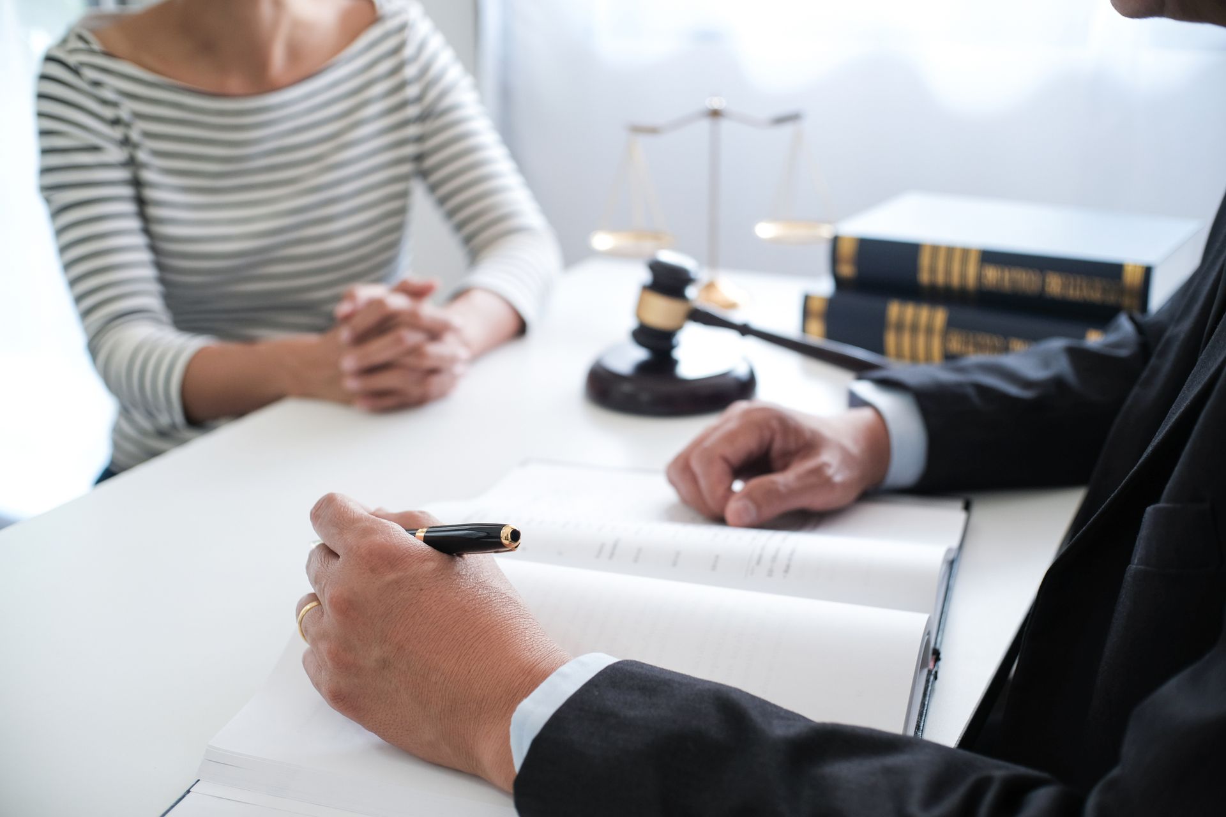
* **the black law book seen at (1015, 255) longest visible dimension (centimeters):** 24.4
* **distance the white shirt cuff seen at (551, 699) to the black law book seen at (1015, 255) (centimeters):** 53.7
